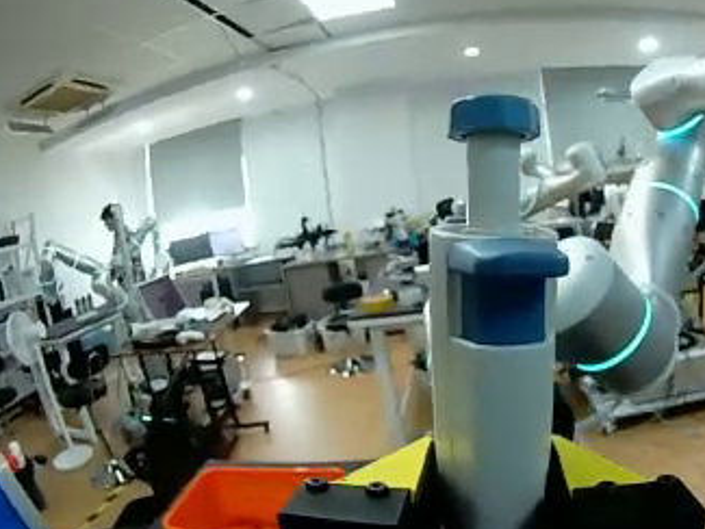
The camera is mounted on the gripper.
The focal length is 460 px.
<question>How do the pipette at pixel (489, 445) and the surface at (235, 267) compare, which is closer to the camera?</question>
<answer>the pipette at pixel (489, 445)</answer>
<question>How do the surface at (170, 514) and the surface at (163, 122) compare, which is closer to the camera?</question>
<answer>the surface at (170, 514)</answer>
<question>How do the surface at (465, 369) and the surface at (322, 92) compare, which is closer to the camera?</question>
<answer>the surface at (465, 369)</answer>
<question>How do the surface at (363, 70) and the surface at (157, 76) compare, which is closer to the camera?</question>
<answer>the surface at (157, 76)</answer>
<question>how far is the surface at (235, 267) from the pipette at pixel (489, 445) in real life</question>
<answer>5.64 m</answer>
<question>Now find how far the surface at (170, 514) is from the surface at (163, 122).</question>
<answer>5.16 m</answer>
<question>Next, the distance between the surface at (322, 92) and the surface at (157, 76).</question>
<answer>1.95 m</answer>
